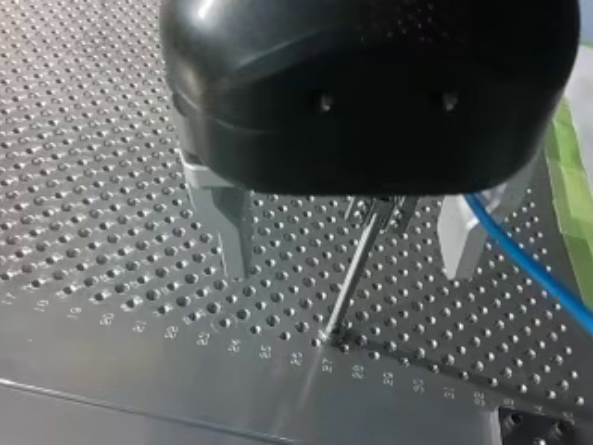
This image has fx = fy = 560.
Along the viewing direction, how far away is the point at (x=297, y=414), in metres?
About 0.326 metres.
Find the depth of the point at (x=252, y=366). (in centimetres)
About 34.3 centimetres.
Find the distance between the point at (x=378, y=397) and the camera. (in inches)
About 13.5 inches.
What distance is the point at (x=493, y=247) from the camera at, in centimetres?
About 46.1 centimetres.
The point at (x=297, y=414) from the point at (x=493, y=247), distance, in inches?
About 9.1 inches.
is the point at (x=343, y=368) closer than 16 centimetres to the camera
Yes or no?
No.
